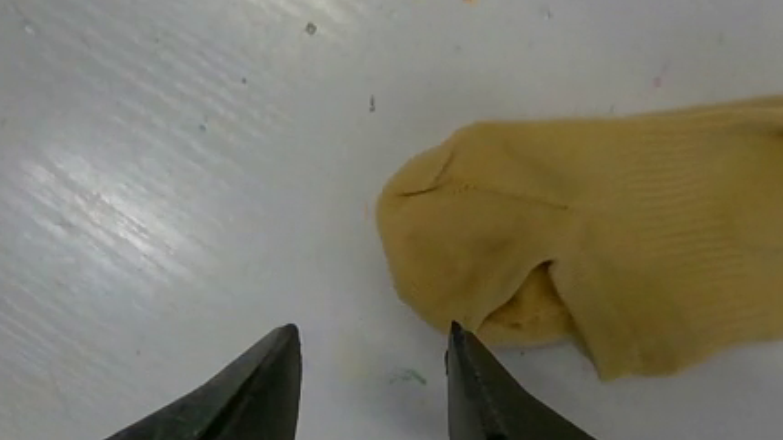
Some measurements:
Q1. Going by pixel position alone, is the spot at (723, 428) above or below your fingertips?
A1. below

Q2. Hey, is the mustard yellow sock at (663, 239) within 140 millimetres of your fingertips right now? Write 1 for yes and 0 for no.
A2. 1

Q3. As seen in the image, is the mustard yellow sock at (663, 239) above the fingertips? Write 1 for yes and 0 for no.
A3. 1

